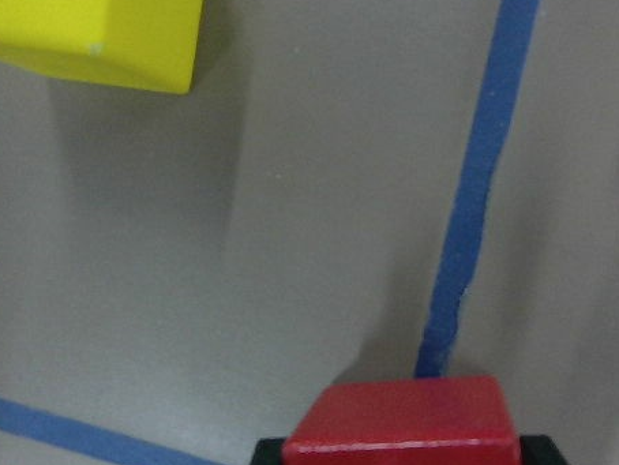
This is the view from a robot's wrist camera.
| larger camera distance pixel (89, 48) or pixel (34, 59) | Pixel (34, 59) |
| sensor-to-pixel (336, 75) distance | 7 inches |
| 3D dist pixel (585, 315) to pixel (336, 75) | 4 inches |
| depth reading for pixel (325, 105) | 7 inches |
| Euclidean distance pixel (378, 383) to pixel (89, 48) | 4 inches |
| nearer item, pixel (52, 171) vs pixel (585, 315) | Pixel (585, 315) |
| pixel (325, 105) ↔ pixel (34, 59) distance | 3 inches |
